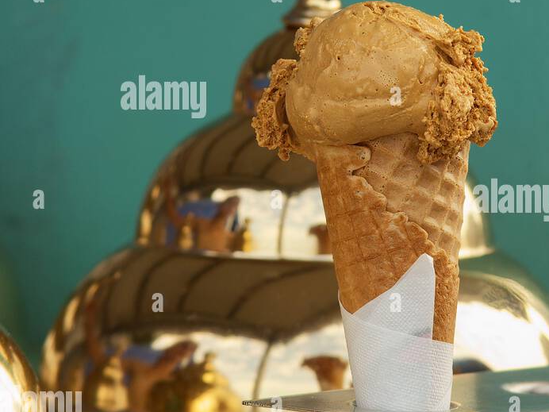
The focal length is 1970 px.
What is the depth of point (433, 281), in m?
0.607
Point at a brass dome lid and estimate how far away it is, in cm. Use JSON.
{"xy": [256, 270], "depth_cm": 75.5}
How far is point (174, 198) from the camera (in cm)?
78.8
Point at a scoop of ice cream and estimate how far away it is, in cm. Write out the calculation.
Position in the image: (378, 84)
Edge pixels: (263, 94), (484, 76)
Size in pixels = √((484 - 263)² + (94 - 76)²) = 222 px
Real size ≈ 6.7 cm
Distance from the camera = focal length · real size / size in pixels = 1970 · 6.7 / 222 = 59.5 cm
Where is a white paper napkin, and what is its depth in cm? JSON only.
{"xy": [399, 390], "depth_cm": 60.3}
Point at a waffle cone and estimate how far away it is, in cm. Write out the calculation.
Position in the image: (393, 219)
Edge pixels: (366, 145), (436, 339)
Size in pixels = √((436 - 366)² + (339 - 145)²) = 206 px
Real size ≈ 6.3 cm
Distance from the camera = focal length · real size / size in pixels = 1970 · 6.3 / 206 = 60.2 cm
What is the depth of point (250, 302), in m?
0.743
